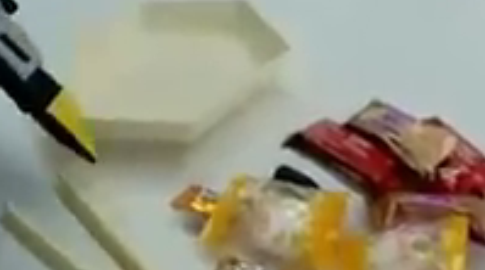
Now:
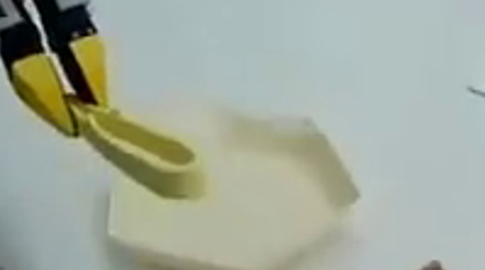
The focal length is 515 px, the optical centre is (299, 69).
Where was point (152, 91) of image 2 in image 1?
[78, 1]
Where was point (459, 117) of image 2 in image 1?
out of view
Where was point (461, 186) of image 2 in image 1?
[394, 40]
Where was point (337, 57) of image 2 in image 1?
out of view
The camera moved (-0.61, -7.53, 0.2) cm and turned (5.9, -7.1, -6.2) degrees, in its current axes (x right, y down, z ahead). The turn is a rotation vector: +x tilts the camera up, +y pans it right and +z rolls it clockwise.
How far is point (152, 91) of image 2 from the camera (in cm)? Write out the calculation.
In image 1: (78, 1)
Lens distortion: too large to triangulate
Depth by eye ≈ 63.7 cm
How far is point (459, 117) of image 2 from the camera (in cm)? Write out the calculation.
In image 1: out of view, so can't triangulate
Depth by eye ≈ 56.9 cm
